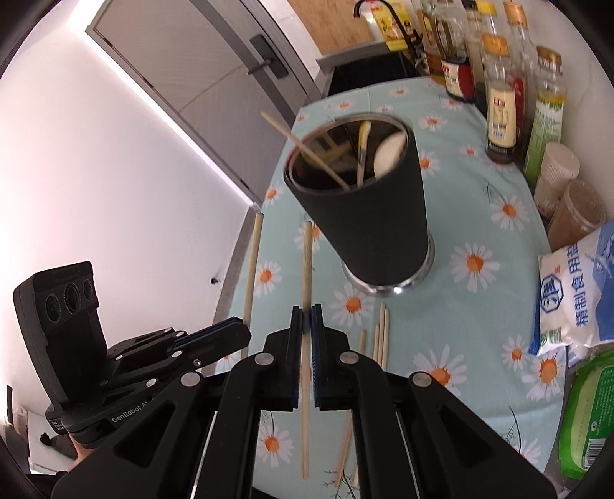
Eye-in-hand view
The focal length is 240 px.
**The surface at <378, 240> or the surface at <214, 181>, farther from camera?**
The surface at <214, 181>.

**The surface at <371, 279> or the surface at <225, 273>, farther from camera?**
The surface at <225, 273>.

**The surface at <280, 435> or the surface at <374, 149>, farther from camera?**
The surface at <280, 435>.

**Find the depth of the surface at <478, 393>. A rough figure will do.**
Approximately 154 millimetres.

